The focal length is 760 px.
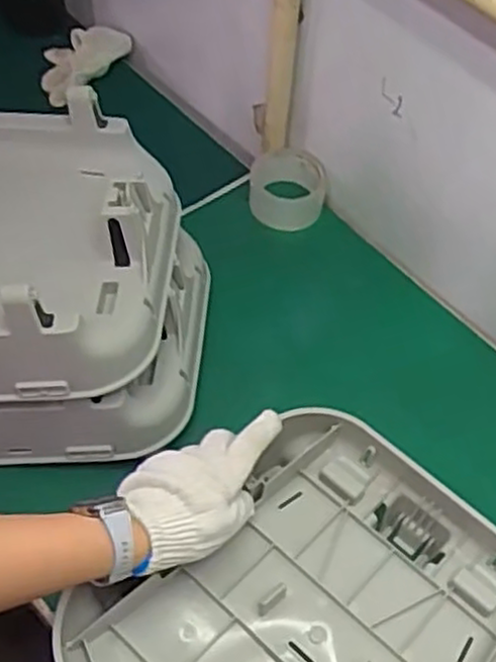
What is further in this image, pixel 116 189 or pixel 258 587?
pixel 116 189

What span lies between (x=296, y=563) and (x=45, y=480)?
0.887 feet

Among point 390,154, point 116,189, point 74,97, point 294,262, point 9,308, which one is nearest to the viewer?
point 9,308

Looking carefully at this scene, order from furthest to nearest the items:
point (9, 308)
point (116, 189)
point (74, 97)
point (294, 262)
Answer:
point (294, 262) > point (74, 97) > point (116, 189) > point (9, 308)

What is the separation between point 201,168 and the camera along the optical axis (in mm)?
997

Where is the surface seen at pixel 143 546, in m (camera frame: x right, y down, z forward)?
(-0.074, 0.154, 0.531)

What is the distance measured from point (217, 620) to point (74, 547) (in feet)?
0.523

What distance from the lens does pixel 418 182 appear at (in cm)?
84.8

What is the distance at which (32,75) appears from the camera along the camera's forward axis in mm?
1098

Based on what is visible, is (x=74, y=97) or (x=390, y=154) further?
(x=390, y=154)

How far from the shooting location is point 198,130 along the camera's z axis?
3.495 ft

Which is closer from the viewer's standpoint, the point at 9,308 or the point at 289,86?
the point at 9,308

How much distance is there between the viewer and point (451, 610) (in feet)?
1.952

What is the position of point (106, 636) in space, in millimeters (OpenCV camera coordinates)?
(-109, 235, 566)

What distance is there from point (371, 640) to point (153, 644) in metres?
0.174

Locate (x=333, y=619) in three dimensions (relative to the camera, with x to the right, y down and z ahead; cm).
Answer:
(7.0, 23.4, 59.3)

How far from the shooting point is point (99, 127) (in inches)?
30.05

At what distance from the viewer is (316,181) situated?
37.81 inches

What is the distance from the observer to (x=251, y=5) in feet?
4.172

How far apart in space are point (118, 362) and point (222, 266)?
33.8 cm

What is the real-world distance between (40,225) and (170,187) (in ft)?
0.452

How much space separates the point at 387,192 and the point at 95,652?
0.596 m

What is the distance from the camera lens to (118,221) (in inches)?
25.88
